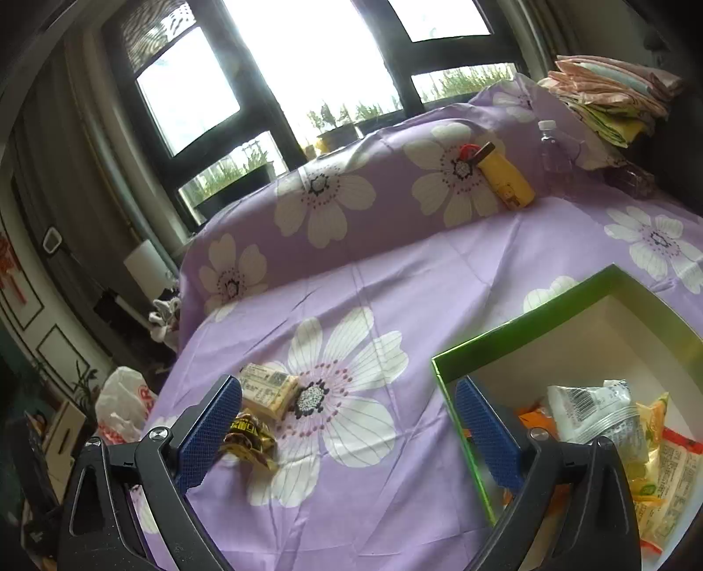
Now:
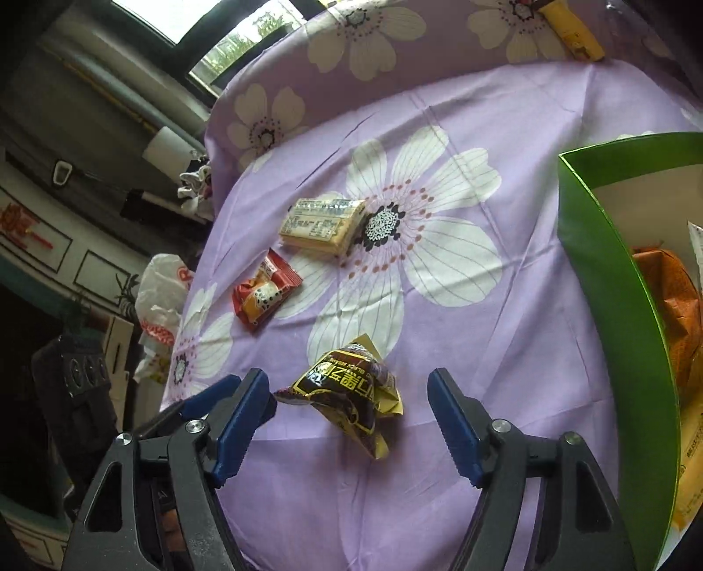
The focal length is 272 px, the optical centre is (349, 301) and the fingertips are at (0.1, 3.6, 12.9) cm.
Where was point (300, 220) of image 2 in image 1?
[248, 384]
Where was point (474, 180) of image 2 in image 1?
[386, 364]
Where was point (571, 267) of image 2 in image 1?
[453, 434]
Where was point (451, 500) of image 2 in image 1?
out of view
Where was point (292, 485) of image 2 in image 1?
out of view
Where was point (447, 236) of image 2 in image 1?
[357, 413]
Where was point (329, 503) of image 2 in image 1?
out of view
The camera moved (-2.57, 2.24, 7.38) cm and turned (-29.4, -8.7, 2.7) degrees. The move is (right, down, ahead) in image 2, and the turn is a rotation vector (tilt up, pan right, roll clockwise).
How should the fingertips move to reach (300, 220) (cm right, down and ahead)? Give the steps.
Same point in image 1: (248, 384)
Lens distortion: too large to triangulate
Depth by eye ~ 28.3 cm
Right of the camera ~ -5.3 cm
Down from the camera ~ -8.7 cm
From the fingertips = (right, down, depth) - fingertips = (-5.3, -8.7, 28.3) - (0.1, 3.6, 12.9) = (-5.4, -12.3, 15.4) cm
If I closed now, would that point be between the fingertips? no
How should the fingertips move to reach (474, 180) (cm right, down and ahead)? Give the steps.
Same point in image 1: (386, 364)
Lens distortion: too large to triangulate
Depth by eye ~ 20.1 cm
Right of the camera ~ 10.9 cm
Down from the camera ~ -10.5 cm
From the fingertips = (right, down, depth) - fingertips = (10.9, -10.5, 20.1) - (0.1, 3.6, 12.9) = (10.8, -14.1, 7.2) cm
If I closed now, would that point be between the fingertips? no
